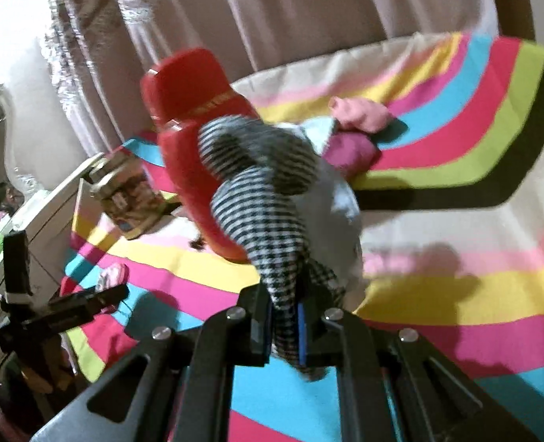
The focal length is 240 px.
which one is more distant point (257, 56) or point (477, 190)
My answer is point (257, 56).
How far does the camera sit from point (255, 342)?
It's 72 mm away.
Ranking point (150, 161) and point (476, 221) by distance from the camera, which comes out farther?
Point (150, 161) is more distant.
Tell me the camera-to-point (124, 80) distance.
Roughly 539 mm from the viewpoint.
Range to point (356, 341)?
Around 64 mm.
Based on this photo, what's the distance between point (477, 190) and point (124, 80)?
It comes to 835 mm.
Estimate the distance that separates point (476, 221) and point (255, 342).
My estimate is 207 mm.
